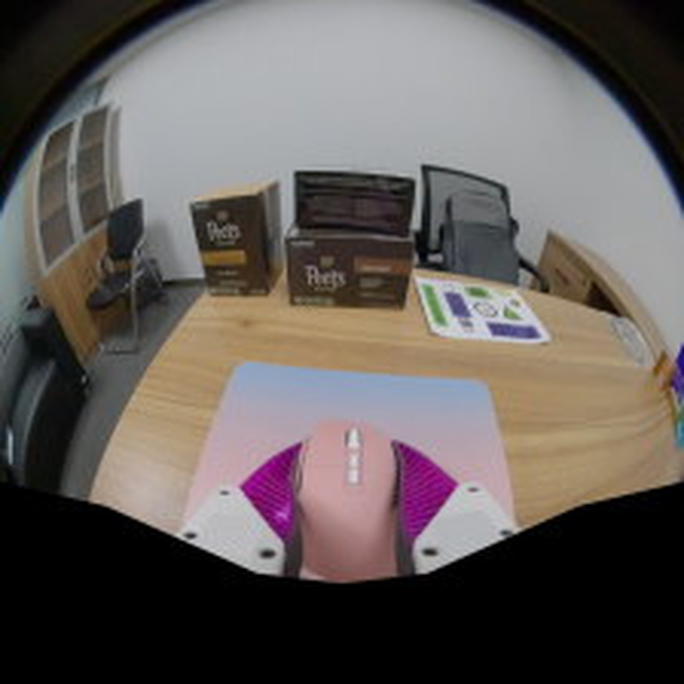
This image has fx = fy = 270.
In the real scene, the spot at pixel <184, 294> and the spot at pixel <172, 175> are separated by 0.93 m, point to point.
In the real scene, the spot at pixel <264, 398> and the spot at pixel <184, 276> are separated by 1.99 m, point to point.
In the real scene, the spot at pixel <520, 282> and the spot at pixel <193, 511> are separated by 1.90 m, point to point.
